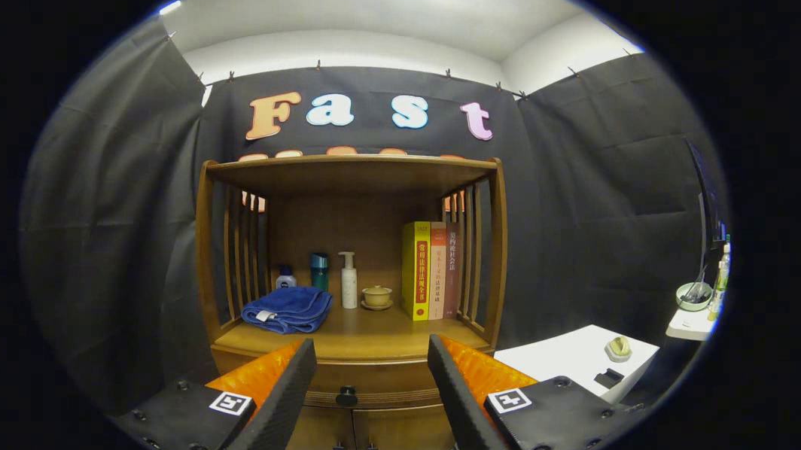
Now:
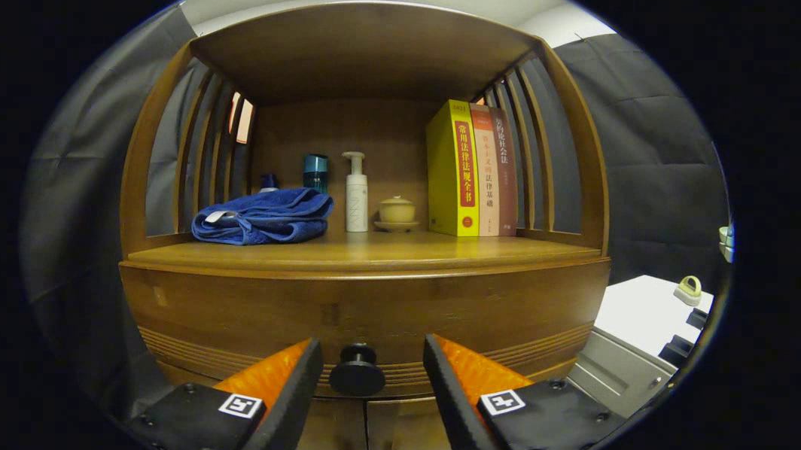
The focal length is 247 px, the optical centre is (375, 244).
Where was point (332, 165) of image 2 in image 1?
[331, 260]
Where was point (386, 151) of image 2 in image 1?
[370, 245]
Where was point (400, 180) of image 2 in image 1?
[381, 268]
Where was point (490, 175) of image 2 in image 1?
[439, 280]
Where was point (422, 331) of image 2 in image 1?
[378, 388]
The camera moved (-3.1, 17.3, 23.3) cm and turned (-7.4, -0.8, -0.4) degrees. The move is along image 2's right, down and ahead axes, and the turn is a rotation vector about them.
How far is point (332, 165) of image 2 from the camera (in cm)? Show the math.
Match in image 1: (331, 260)
Lens distortion: too large to triangulate
Depth ≈ 59.1 cm
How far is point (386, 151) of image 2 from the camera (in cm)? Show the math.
Match in image 1: (370, 245)
Lens distortion: too large to triangulate
Depth ≈ 58.7 cm
